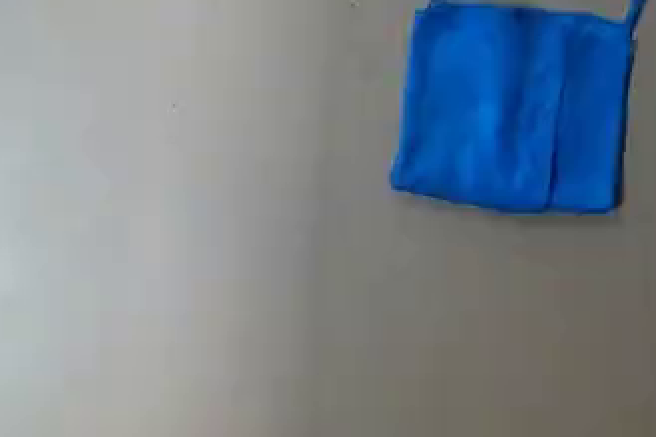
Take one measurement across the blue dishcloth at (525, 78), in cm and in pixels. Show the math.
Actual size ~ 16.6 cm
Opposite edges: (409, 62), (626, 93)
Apparent size = sqrt((626 - 409)**2 + (93 - 62)**2) = 219 px
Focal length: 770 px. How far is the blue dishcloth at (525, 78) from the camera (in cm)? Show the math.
Distance = focal length * actual size / apparent size = 770 * 16.6 / 219 = 58.4 cm
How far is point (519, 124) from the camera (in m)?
0.587
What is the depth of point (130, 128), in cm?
60.0
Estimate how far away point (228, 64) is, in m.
0.592
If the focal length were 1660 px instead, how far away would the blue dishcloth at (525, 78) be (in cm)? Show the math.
Distance = focal length * actual size / apparent size = 1660 * 16.6 / 219 = 125.8 cm
